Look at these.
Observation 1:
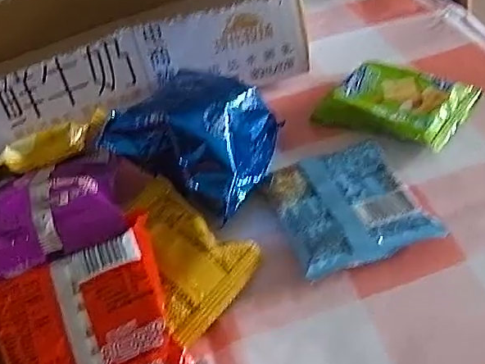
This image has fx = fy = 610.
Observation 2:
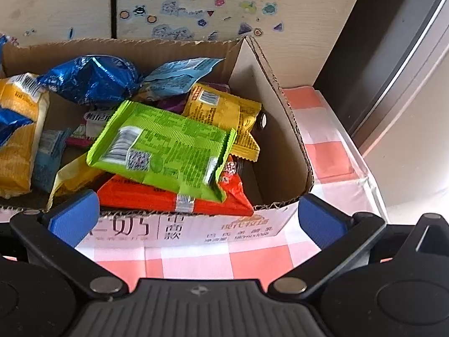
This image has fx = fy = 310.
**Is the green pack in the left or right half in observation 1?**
right

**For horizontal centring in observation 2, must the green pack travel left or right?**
right

